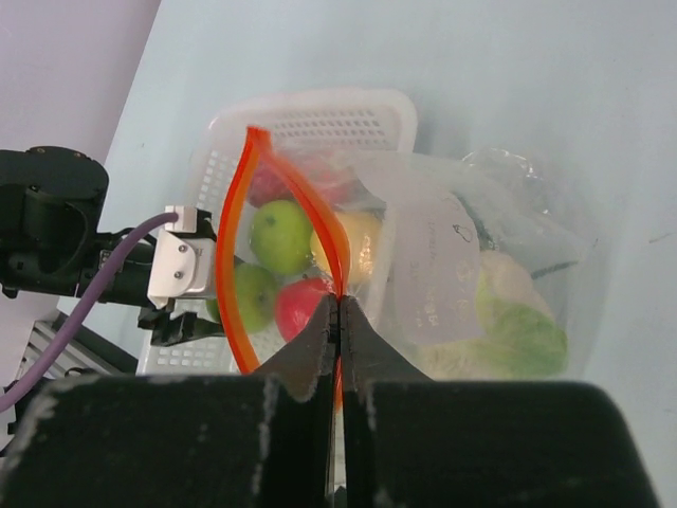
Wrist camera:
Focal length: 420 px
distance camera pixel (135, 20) It's roughly 32.8 in from the lens.
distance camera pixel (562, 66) It's roughly 15.4 in from the lens.
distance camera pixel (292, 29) It's roughly 23.7 in from the lens.
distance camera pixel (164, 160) It's roughly 27.2 in from the lens.
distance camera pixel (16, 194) It's roughly 10.5 in from the lens.
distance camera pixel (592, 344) It's roughly 13.0 in from the lens.
